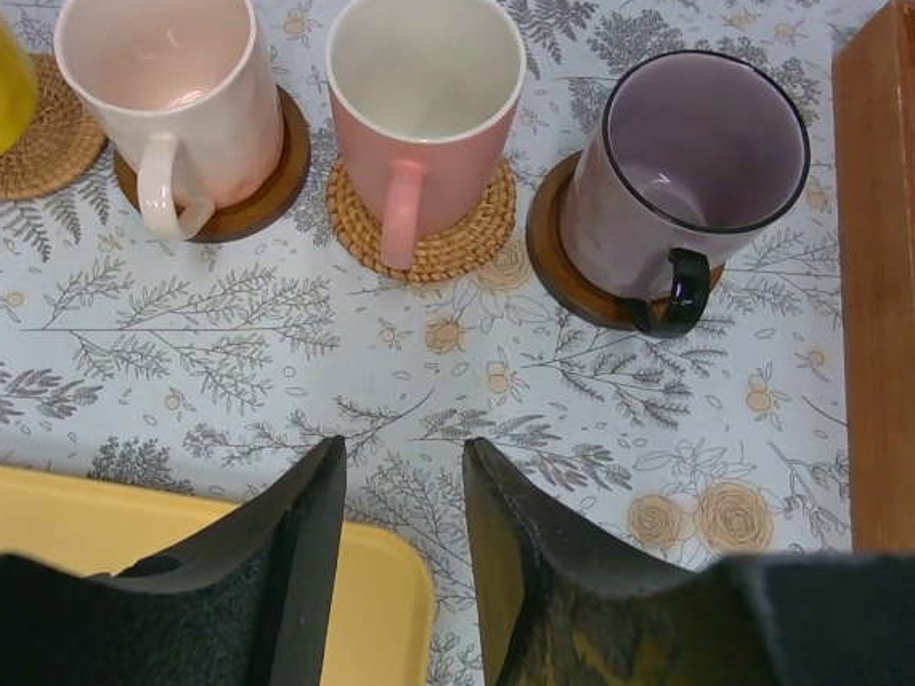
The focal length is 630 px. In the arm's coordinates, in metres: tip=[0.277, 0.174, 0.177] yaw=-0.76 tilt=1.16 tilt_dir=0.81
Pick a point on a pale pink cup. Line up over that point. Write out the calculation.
Pale pink cup: pixel (424, 55)
Where the gripper would land: (407, 508)
Error right in the picture ~ 0.008 m
Error up in the picture ~ 0.204 m
Picture right, in the arm's axes = (cos(yaw), sin(yaw)) = (cos(-0.76), sin(-0.76)) = (0.725, -0.689)
Picture up, in the arm's axes = (-sin(yaw), cos(yaw)) = (0.689, 0.725)
Move = error right * picture right + error up * picture up = 0.008 * (0.725, -0.689) + 0.204 * (0.689, 0.725) = (0.146, 0.142) m
New position = tip + move = (0.277, 0.174) + (0.146, 0.142) = (0.423, 0.316) m
Length of the move = sqrt(0.146**2 + 0.142**2) = 0.204 m
Lined up to begin with (within 0.02 m)? 0.204 >= 0.02, so no
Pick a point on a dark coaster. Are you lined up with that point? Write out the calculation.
Dark coaster: pixel (585, 299)
Where the gripper would land: (407, 508)
Error right in the picture ~ 0.093 m
Error up in the picture ~ 0.107 m
Picture right, in the arm's axes = (cos(yaw), sin(yaw)) = (cos(-0.76), sin(-0.76)) = (0.725, -0.689)
Picture up, in the arm's axes = (-sin(yaw), cos(yaw)) = (0.689, 0.725)
Move = error right * picture right + error up * picture up = 0.093 * (0.725, -0.689) + 0.107 * (0.689, 0.725) = (0.141, 0.013) m
New position = tip + move = (0.277, 0.174) + (0.141, 0.013) = (0.418, 0.187) m
Length of the move = sqrt(0.141**2 + 0.013**2) = 0.142 m
Lined up (within 0.02 m)? 0.142 >= 0.02, so no
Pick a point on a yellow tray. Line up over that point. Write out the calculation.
Yellow tray: pixel (85, 527)
Where the gripper would land: (407, 508)
Error right in the picture ~ -0.157 m
Error up in the picture ~ -0.010 m
Picture right, in the arm's axes = (cos(yaw), sin(yaw)) = (cos(-0.76), sin(-0.76)) = (0.725, -0.689)
Picture up, in the arm's axes = (-sin(yaw), cos(yaw)) = (0.689, 0.725)
Move = error right * picture right + error up * picture up = -0.157 * (0.725, -0.689) + (-0.010) * (0.689, 0.725) = (-0.121, 0.101) m
New position = tip + move = (0.277, 0.174) + (-0.121, 0.101) = (0.156, 0.275) m
Length of the move = sqrt((-0.121)**2 + 0.101**2) = 0.158 m
Lined up to begin with (within 0.02 m)? 0.158 >= 0.02, so no
